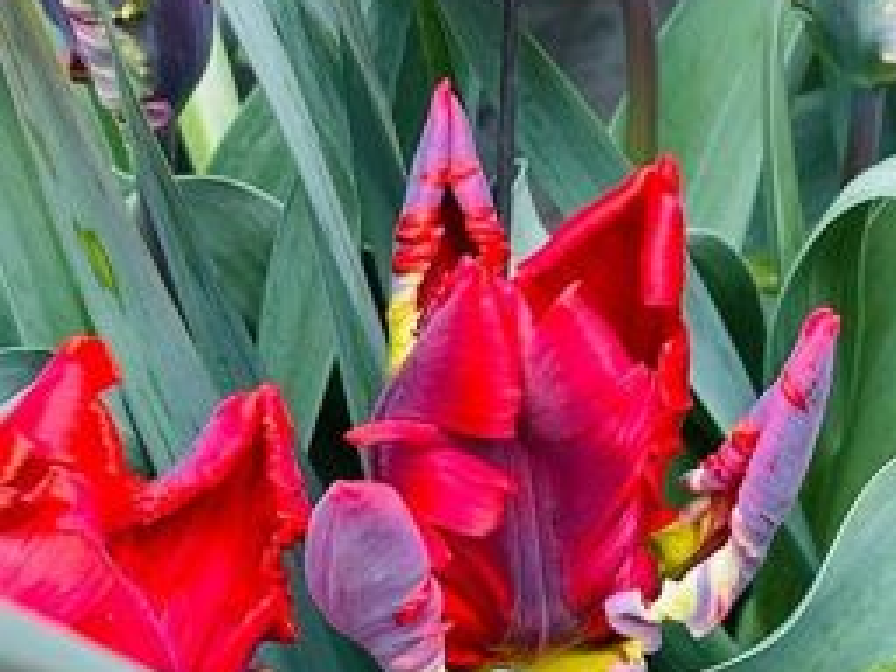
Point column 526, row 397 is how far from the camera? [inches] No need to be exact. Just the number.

23

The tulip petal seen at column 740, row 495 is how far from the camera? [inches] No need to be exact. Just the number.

24

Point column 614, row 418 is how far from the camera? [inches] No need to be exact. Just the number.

23

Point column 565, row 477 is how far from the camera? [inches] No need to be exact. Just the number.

23

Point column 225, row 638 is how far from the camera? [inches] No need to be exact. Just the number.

23

